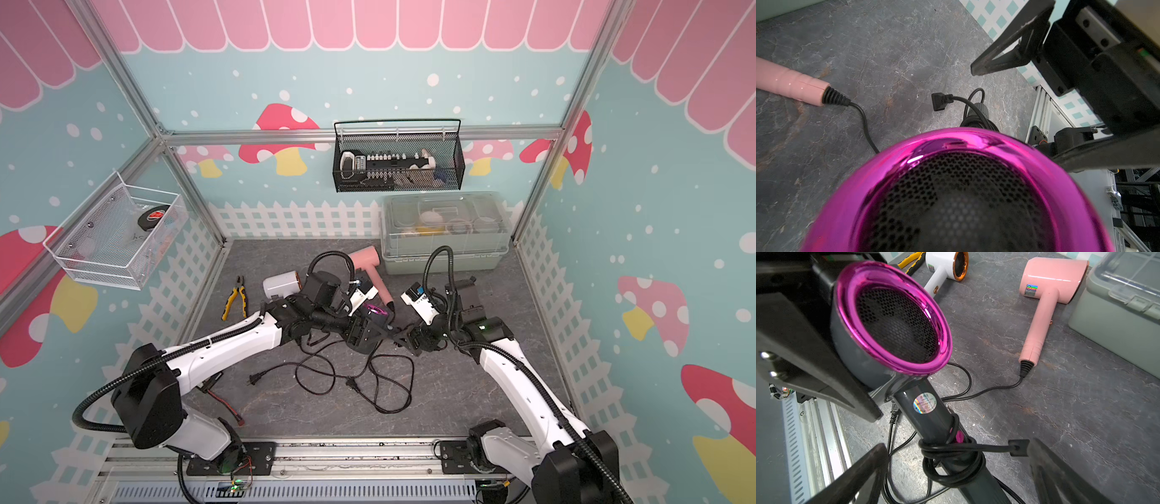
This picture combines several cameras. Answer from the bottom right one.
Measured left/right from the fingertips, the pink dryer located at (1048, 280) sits 19.4 cm to the right.
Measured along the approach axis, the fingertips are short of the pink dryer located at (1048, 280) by 28.5 cm.
